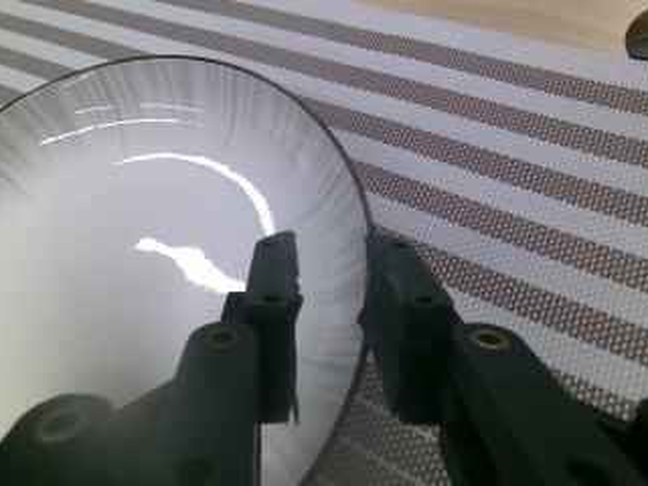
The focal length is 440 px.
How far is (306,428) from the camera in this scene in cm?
10.3

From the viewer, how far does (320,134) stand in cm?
14.3

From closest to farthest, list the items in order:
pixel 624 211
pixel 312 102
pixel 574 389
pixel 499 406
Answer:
pixel 499 406 < pixel 574 389 < pixel 624 211 < pixel 312 102

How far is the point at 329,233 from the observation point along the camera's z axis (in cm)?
14.1

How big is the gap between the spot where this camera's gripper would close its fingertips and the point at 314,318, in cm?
2.9

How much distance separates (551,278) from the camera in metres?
0.148

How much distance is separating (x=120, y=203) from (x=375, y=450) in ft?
0.427

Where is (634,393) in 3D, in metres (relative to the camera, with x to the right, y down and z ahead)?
(0.089, 0.043, 0.132)

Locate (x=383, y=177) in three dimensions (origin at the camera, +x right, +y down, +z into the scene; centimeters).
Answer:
(2.2, -2.5, 17.0)

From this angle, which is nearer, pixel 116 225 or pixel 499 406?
pixel 499 406

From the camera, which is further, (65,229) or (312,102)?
(312,102)

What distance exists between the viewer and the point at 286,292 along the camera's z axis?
79mm

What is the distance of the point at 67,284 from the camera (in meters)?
0.159

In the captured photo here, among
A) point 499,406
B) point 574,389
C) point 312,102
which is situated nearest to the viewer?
point 499,406

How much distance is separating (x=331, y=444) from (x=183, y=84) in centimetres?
14.0

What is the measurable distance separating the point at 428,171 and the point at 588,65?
0.079m

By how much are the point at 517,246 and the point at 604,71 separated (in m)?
0.085

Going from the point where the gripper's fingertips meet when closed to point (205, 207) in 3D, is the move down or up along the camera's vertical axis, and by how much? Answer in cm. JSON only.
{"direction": "up", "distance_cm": 2.2}

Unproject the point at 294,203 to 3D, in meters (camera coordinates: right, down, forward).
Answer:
(-0.011, -0.014, 0.153)

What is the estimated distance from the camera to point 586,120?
0.171 metres

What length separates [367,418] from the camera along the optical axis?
13.6 centimetres

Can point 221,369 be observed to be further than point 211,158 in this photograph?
No

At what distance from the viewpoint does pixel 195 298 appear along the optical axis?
0.497ft

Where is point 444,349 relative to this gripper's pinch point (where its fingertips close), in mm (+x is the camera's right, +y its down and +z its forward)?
(20, 10, -36)

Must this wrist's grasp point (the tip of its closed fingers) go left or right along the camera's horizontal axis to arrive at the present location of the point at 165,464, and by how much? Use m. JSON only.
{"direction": "left", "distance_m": 0.017}

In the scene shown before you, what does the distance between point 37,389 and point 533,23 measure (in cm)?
24.3

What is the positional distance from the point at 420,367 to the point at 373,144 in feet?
0.385
